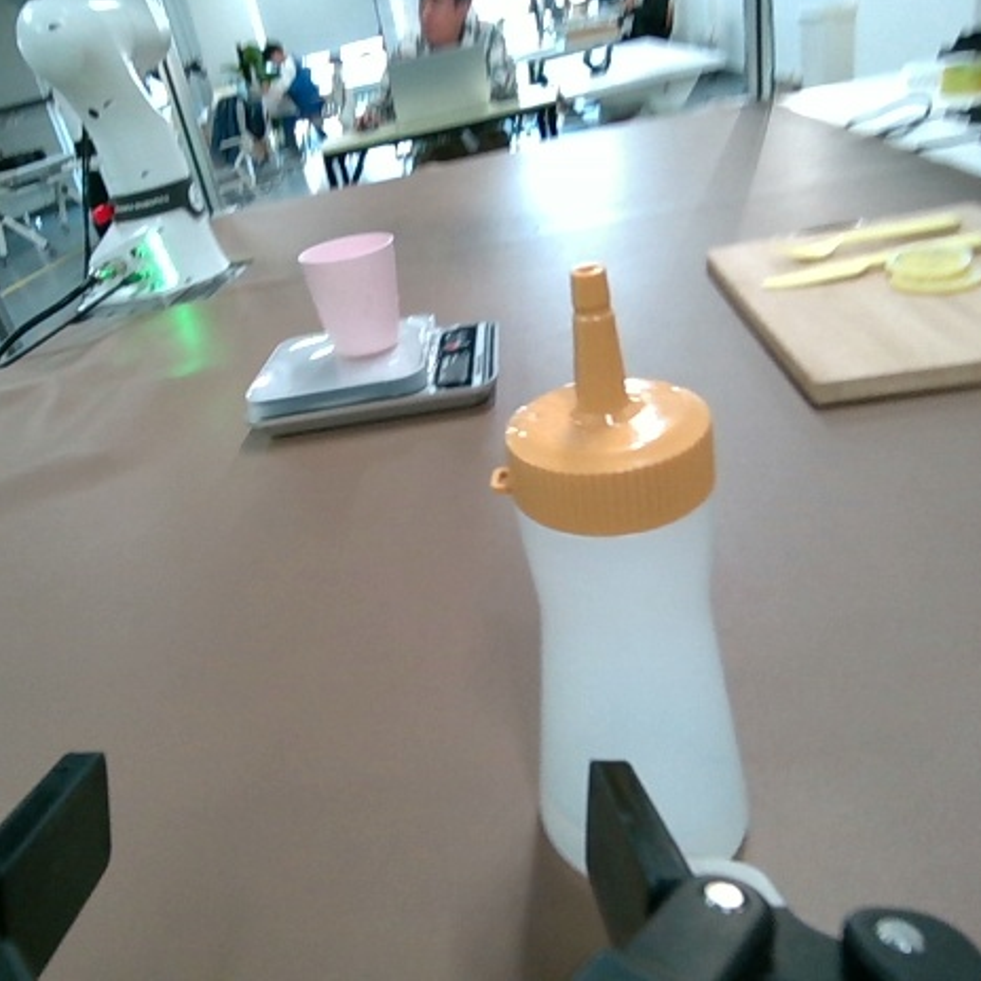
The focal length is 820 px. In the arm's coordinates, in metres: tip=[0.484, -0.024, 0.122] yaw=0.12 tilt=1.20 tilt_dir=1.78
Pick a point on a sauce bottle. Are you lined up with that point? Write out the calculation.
Sauce bottle: pixel (620, 601)
Going straight down, the gripper lands: below the image
Gap right in the image ≈ 0.065 m
Gap up in the image ≈ 0.055 m
Image right, in the arm's axes = (cos(yaw), sin(yaw)) = (cos(0.12), sin(0.12)) = (0.993, 0.120)
Image up, in the arm's axes = (-sin(yaw), cos(yaw)) = (-0.120, 0.993)
Move = gap right × image right + gap up × image up = 0.065 × (0.993, 0.120) + 0.055 × (-0.120, 0.993) = (0.058, 0.062) m
Target = tip + move = (0.484, -0.024) + (0.058, 0.062) = (0.542, 0.038) m
Length of the move = √(0.058² + 0.062²) = 0.085 m
Lined up (within 0.02 m)? 0.085 ≥ 0.02, so no
